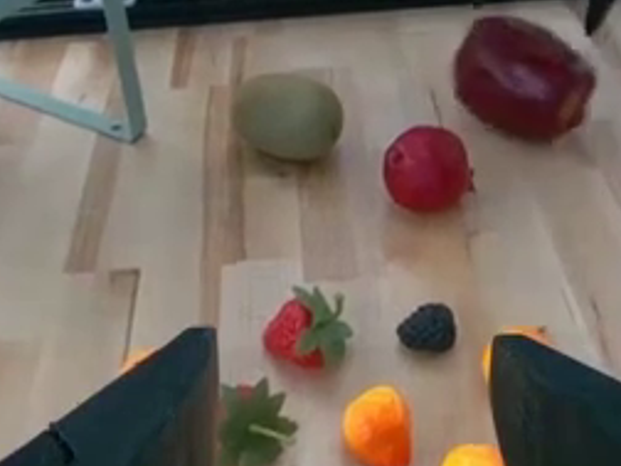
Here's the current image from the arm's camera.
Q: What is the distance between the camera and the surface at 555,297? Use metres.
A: 0.400
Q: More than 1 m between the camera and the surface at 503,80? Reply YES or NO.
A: NO.
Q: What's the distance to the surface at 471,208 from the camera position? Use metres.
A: 0.454
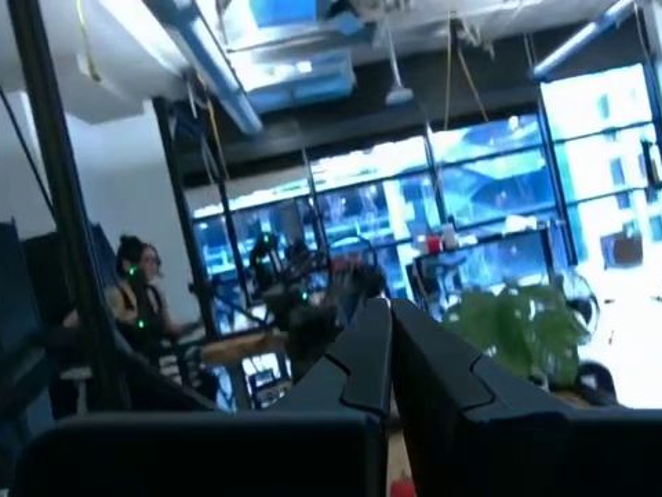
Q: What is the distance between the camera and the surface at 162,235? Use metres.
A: 3.776
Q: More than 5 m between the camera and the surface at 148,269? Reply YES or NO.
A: NO.
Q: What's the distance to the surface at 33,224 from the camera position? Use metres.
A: 3.374
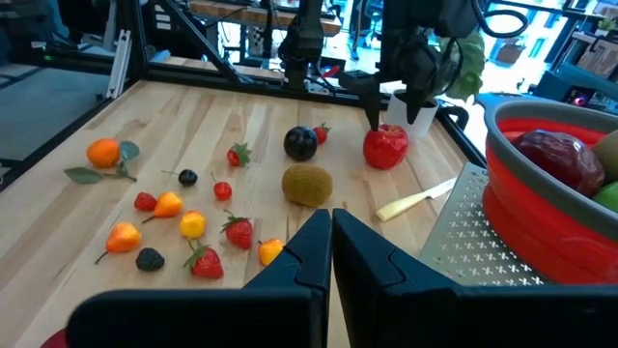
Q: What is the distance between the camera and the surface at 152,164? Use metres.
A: 0.477
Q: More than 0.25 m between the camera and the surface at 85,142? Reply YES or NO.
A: YES.
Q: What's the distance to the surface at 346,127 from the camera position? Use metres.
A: 0.675
